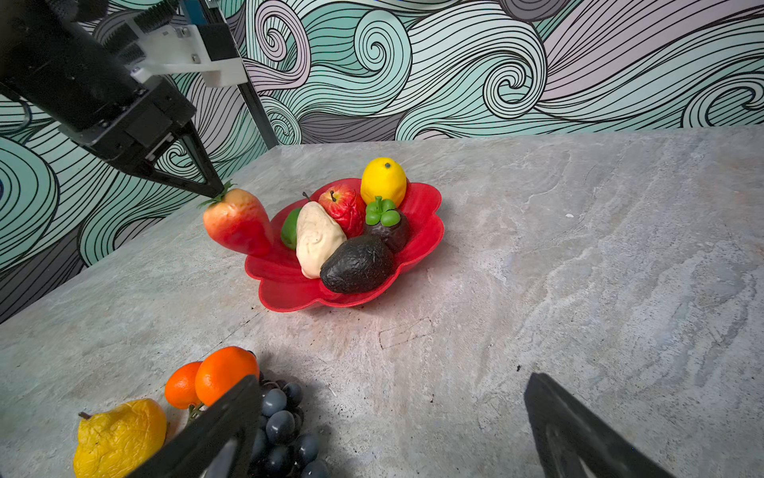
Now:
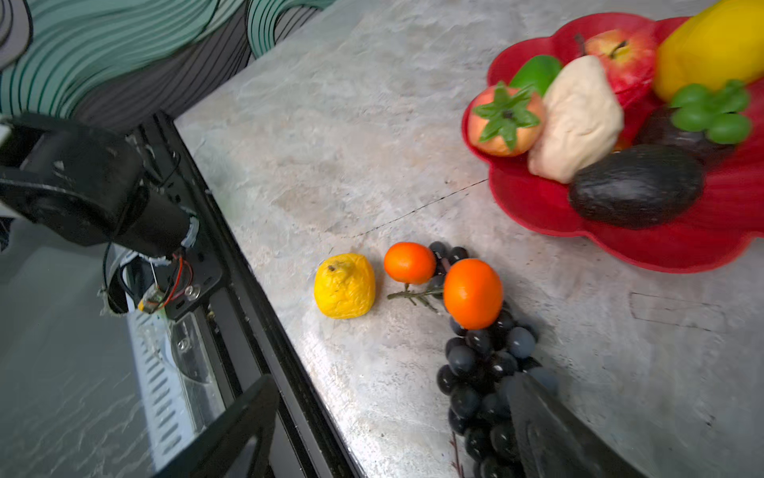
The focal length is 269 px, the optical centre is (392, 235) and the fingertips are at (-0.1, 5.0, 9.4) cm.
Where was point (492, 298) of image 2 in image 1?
[237, 369]
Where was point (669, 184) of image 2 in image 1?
[361, 253]
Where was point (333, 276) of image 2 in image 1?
[91, 425]
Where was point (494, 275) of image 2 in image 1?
[244, 354]
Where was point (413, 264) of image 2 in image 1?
[190, 381]
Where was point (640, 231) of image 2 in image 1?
[372, 288]
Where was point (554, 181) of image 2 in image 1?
[317, 278]
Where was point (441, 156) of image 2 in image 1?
[250, 290]
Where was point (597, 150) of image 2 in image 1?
[330, 250]
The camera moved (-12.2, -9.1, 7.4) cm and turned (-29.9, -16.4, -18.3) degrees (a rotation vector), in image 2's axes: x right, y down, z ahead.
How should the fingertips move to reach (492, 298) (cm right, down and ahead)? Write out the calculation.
Match in image 1: (237, 369)
Lens distortion: small
Without the rotation = (237, 369) rotated by (29.9, 16.4, 18.3) degrees = (327, 181)
Shift in x = 327 - 492 = -165 px
Pixels from centre = 327 - 392 = -65 px
Depth = (focal length * move right - pixels from centre * move ahead) / shift = (269 * (-12.2) - (-65) * 7.4) / (-165) = (-3281.8 - (-481)) / (-165) = -2800.8 / (-165) = 17.0 cm
Right of the camera: about 6.3 cm
Down from the camera: about 3.7 cm
Offset = (right, down, depth) - fingertips = (6.3, 3.7, 17.0) - (-0.1, 5.0, 9.4) = (6.4, -1.3, 7.6) cm
If I closed now, would that point be between the fingertips? no
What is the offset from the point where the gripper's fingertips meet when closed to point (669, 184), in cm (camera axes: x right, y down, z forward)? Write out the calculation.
Match in image 1: (361, 253)
Lens distortion: small
Without the rotation = (361, 253) rotated by (29.9, 16.4, 18.3) degrees = (460, 105)
Shift in x = 460 - 669 = -209 px
Pixels from centre = 460 - 392 = 68 px
Depth = (focal length * move right - pixels from centre * move ahead) / shift = (269 * (-12.2) - 68 * 7.4) / (-209) = (-3281.8 - 503.2) / (-209) = -3785 / (-209) = 18.1 cm
Right of the camera: about 18.6 cm
Down from the camera: about -3.2 cm
Offset = (right, down, depth) - fingertips = (18.6, -3.2, 18.1) - (-0.1, 5.0, 9.4) = (18.7, -8.2, 8.7) cm
If I closed now, would that point be between the fingertips? no
